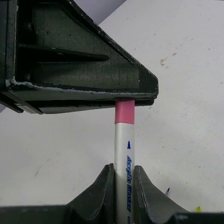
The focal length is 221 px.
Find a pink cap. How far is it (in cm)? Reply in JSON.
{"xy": [124, 112], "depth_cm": 13.7}
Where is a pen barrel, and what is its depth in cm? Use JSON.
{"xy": [124, 150], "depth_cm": 13.4}
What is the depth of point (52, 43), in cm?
12.2
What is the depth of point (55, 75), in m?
0.12
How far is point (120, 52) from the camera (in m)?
0.13
